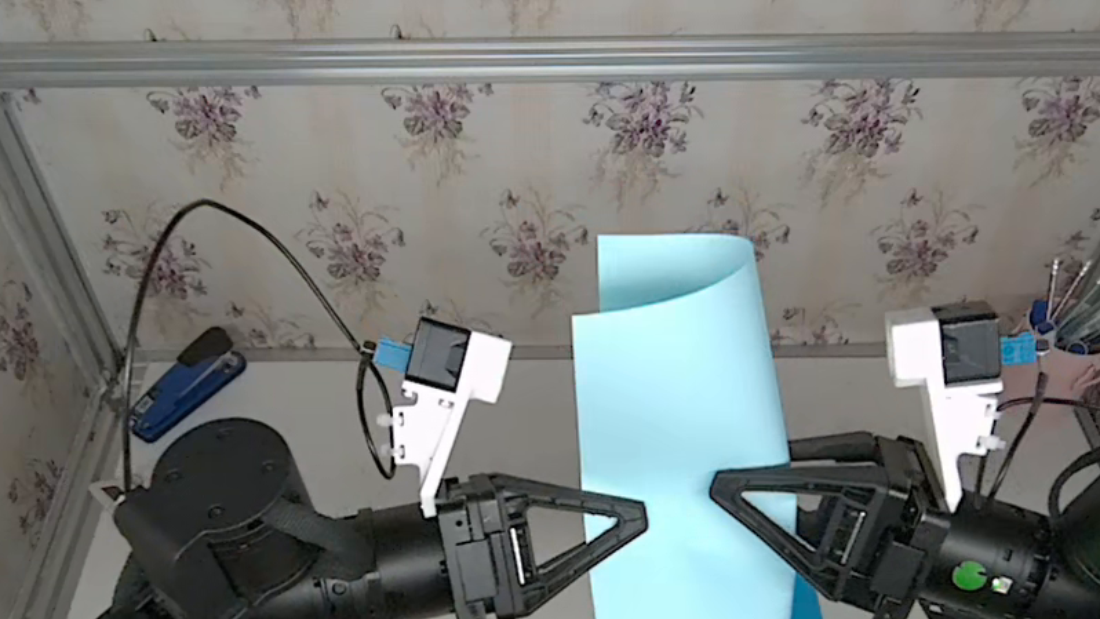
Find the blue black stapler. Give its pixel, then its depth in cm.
(210, 364), 116.9 cm
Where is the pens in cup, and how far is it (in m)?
(1084, 315), 1.131 m
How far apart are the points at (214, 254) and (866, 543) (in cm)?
90.9
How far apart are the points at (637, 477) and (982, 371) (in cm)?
16.6
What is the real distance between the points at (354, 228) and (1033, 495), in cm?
85.1
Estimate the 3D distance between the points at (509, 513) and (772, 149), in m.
0.746
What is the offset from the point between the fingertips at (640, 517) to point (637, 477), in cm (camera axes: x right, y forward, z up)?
-0.1, 0.0, 2.0
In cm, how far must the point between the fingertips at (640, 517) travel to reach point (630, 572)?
2.8
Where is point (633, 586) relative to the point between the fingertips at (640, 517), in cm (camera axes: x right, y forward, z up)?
-0.3, -0.1, -3.4
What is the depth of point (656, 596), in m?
0.504
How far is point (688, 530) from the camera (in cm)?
50.5
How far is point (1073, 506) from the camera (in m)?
0.447
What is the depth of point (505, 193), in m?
1.118
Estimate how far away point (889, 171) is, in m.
1.100
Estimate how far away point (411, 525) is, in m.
0.471
